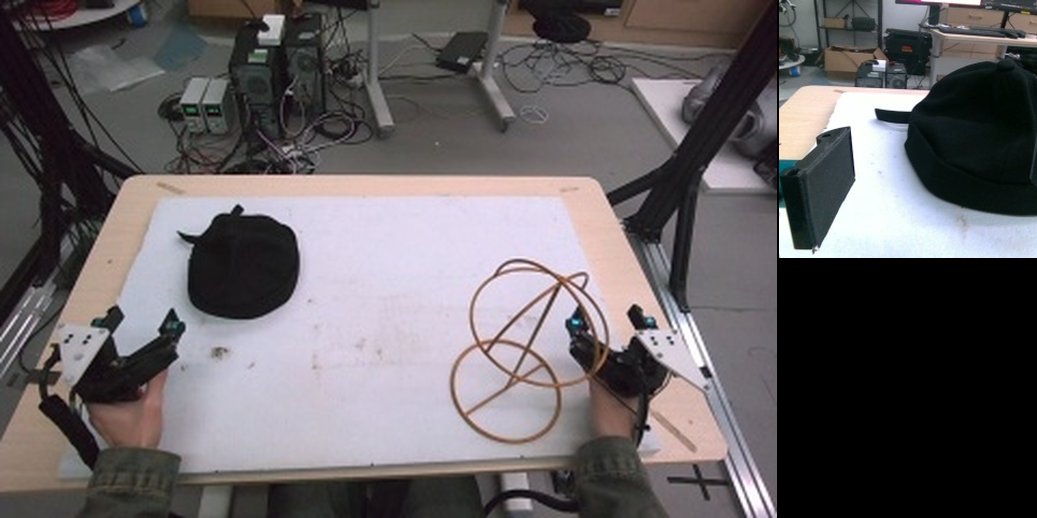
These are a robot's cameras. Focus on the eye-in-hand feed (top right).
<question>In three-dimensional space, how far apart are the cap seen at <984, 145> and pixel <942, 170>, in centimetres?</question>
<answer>4.4 cm</answer>
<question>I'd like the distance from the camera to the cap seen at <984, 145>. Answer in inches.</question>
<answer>8.1 in</answer>
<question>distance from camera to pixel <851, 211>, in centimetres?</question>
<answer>19.2 cm</answer>
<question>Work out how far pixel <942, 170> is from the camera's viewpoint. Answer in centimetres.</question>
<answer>20.0 cm</answer>
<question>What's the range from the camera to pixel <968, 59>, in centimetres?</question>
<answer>192.1 cm</answer>
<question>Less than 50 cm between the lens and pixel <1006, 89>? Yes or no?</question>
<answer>Yes</answer>
